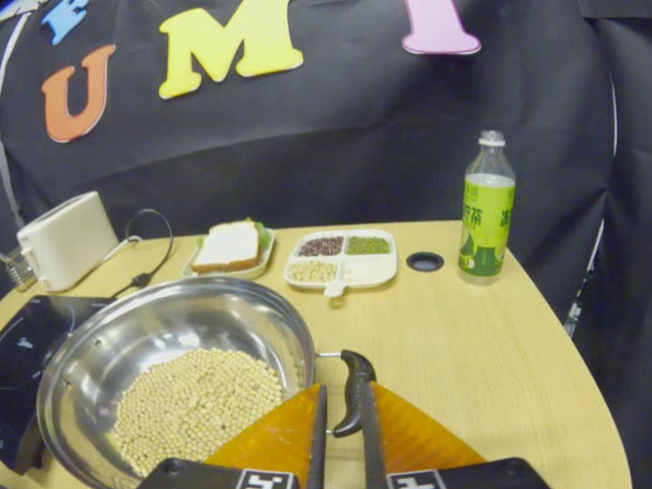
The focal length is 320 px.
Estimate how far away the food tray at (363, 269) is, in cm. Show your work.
Physical size ≈ 16.5 cm
Opposite edges: (285, 267), (397, 258)
Size in the image = √((397 - 285)² + (267 - 258)²) = 112 px
Depth = focal length · physical size / size in the image = 320 · 16.5 / 112 = 47.1 cm
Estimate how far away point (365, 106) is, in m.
0.587
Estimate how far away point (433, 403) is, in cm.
24.7
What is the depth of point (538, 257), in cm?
70.9
